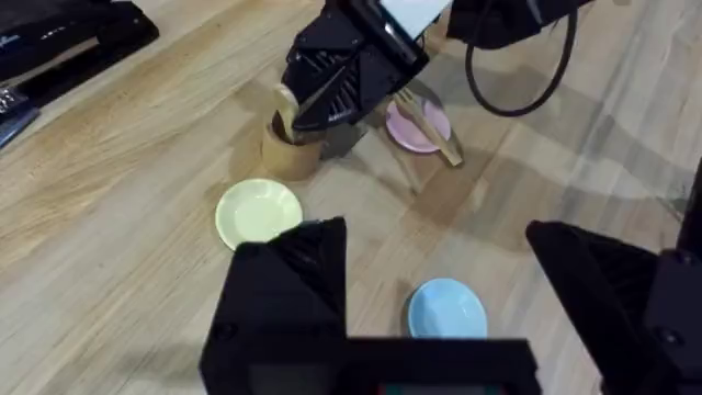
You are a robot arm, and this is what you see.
Which is farther from the spot the photo was taken from, point [683, 125] or the pink plate at [410, 127]? Don't guess: give "N/A" if it isn't shown.
point [683, 125]
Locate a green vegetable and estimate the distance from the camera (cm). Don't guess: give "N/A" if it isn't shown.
N/A
If you stretched a string from point [274, 156] straight to point [75, 97], how long would it be? No need to be exact.
about 21 centimetres
Using depth, how far is point [362, 96] from point [453, 76]? No need to be exact.
about 24 centimetres
Find a brown container and give the pixel. Don't guess: give "N/A" if it isn't shown.
[289, 153]
